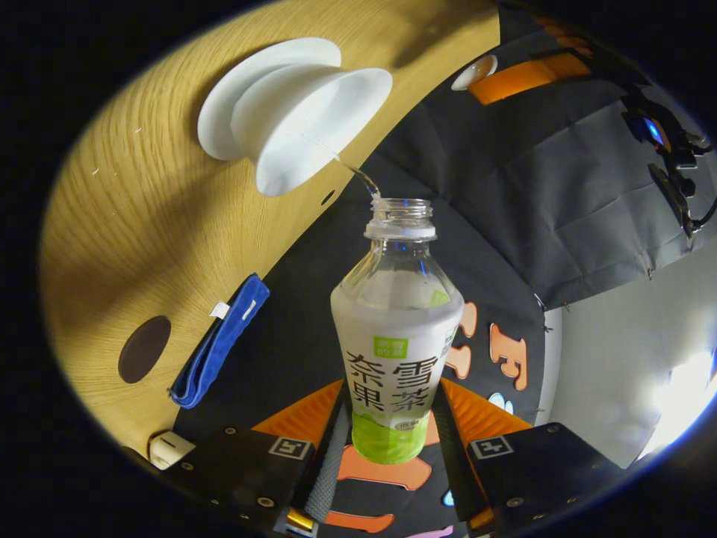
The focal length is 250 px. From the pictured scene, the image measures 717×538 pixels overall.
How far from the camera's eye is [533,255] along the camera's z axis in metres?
0.949

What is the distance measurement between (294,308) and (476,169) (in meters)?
0.840

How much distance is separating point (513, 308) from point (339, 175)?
979 millimetres

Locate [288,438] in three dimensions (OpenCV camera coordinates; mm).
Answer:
(-30, 73, 67)

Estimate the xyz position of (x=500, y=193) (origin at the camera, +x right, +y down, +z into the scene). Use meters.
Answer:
(0.561, -0.358, 0.803)

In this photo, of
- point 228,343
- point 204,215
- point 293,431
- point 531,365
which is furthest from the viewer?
point 531,365

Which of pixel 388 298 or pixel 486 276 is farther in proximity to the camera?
pixel 486 276

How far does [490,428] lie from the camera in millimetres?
68

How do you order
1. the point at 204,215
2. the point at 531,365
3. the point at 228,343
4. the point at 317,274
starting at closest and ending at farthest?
the point at 204,215 < the point at 228,343 < the point at 317,274 < the point at 531,365

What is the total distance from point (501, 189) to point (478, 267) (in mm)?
387

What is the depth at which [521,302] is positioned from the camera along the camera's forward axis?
998 millimetres

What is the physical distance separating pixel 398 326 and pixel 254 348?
0.489 m

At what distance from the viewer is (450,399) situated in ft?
0.332

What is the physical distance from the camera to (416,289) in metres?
0.084

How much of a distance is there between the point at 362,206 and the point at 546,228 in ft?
2.785

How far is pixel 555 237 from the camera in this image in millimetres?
848

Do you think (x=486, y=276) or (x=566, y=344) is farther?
(x=566, y=344)

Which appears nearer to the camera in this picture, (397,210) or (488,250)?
(397,210)

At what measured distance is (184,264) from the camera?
0.549 ft

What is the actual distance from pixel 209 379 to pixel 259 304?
0.214m

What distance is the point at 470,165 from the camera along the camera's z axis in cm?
76.7

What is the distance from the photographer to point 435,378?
0.315ft

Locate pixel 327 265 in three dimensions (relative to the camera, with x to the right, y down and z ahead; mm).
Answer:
(-83, -10, 639)
